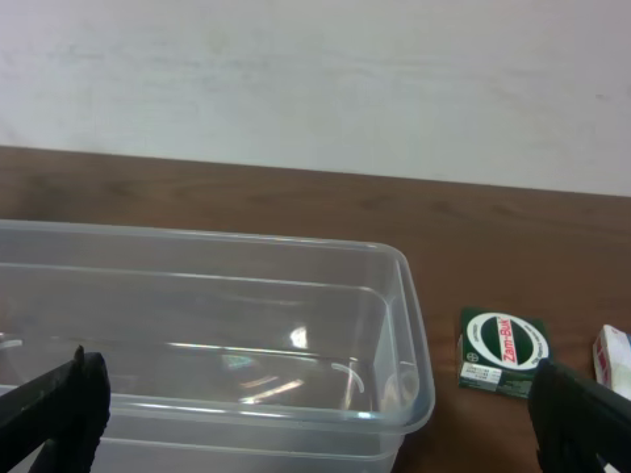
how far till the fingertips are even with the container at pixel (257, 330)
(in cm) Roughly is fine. Approx. 18 centimetres
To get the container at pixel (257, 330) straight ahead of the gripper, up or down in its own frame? Down
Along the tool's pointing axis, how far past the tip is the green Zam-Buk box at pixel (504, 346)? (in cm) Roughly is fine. Approx. 17 centimetres
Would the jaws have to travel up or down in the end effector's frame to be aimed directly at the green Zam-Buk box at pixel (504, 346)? Down
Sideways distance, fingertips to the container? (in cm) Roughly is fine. Left 5 centimetres
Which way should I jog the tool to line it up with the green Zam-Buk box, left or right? Right
